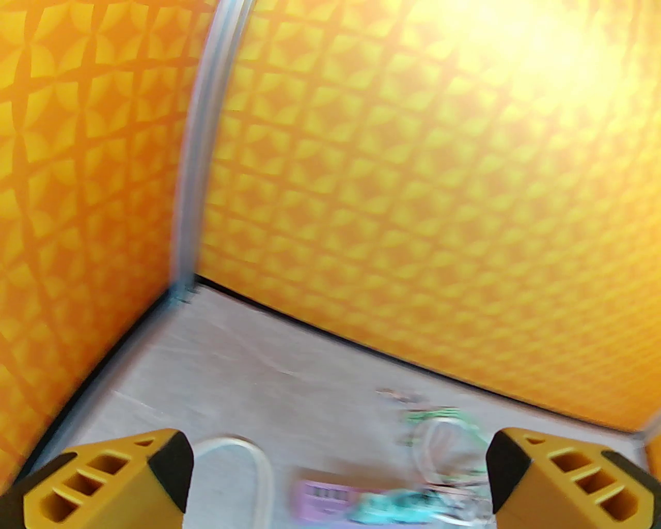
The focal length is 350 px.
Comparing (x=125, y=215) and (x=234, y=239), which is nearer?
(x=125, y=215)

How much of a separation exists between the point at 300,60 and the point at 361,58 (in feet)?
0.258

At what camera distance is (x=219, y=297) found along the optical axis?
1.831 feet

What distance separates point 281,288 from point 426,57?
0.409m

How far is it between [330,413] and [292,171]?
1.094 ft

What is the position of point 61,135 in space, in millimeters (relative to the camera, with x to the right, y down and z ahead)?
(-244, -127, 215)

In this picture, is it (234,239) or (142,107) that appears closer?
(142,107)

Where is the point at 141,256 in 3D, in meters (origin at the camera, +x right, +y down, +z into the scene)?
(-0.268, -0.028, 0.439)

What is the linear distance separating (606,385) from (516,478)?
2.315ft

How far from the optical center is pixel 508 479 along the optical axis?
0.073m

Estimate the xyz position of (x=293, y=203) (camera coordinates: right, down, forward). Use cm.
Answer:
(-5.1, -10.2, 48.3)

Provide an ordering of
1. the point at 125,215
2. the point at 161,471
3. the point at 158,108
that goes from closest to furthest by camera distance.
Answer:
the point at 161,471 < the point at 158,108 < the point at 125,215

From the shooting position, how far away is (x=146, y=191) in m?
0.394

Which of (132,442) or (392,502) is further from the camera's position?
(392,502)

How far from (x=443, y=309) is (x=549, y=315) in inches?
7.26

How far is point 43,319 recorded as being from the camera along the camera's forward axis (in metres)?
0.263

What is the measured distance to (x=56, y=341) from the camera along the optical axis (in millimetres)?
293

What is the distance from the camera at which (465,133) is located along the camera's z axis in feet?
1.256

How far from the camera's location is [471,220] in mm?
437

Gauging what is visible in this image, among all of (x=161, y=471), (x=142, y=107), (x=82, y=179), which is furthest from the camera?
(x=142, y=107)

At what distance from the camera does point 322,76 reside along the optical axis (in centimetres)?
38.5

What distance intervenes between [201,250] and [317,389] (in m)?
0.299

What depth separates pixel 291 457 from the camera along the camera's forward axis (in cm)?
37.6
